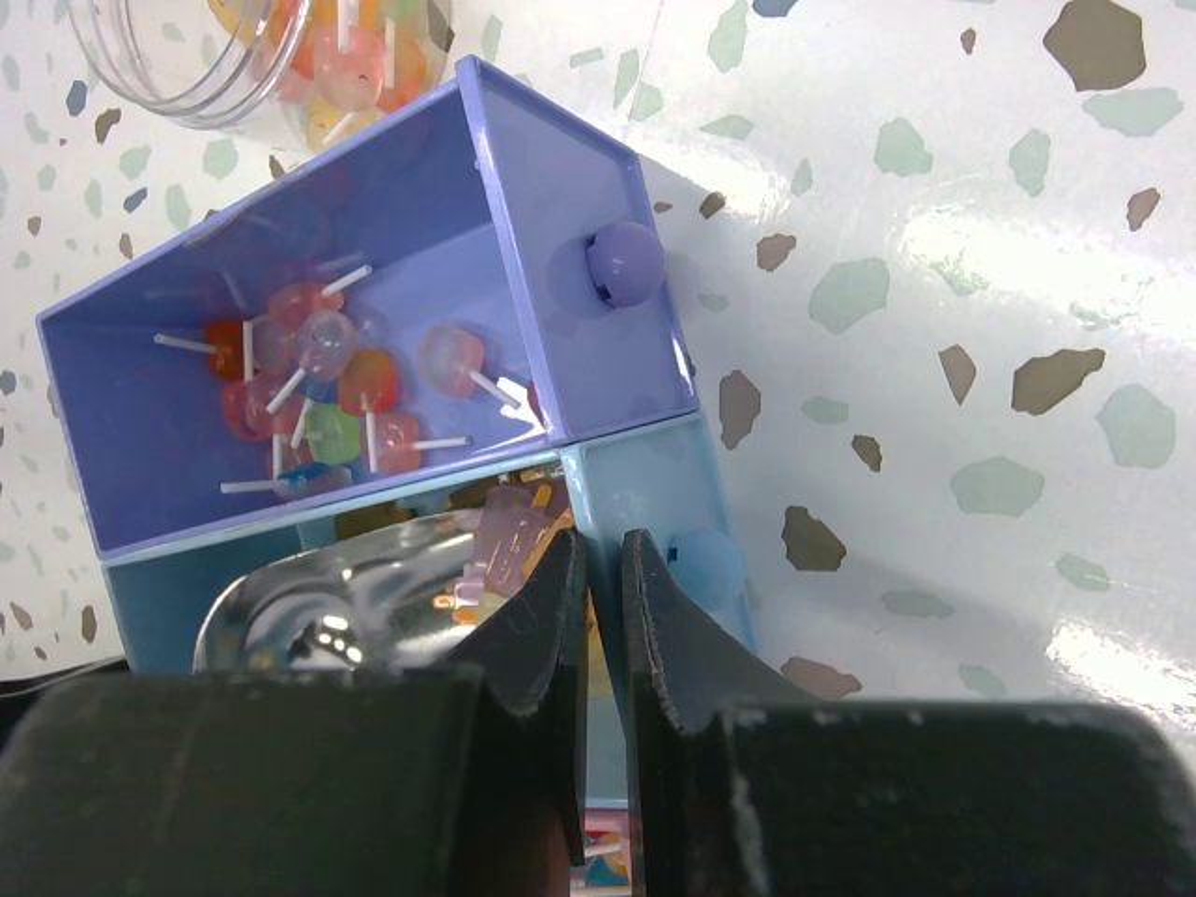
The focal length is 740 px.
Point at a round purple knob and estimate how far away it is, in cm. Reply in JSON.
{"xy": [625, 256], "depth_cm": 15.4}
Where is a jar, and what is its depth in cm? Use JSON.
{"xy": [281, 73], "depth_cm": 19.3}
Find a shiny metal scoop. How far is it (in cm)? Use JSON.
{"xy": [346, 606], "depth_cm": 22.2}
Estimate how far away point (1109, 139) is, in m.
0.15
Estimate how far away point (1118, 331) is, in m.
0.16
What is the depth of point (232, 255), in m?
0.20
